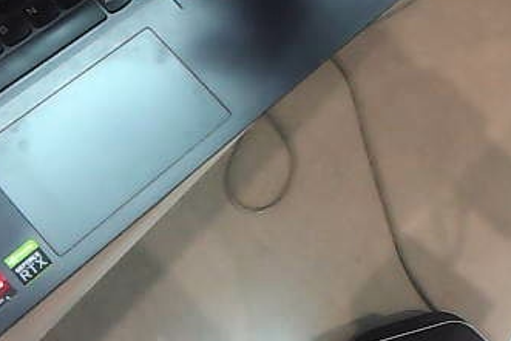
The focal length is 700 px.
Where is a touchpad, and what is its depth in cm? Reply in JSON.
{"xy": [87, 148], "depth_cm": 38.9}
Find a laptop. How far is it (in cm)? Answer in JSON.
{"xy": [31, 33], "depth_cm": 41.1}
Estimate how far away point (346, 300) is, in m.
1.156
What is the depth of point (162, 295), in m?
1.120
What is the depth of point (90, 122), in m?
0.395
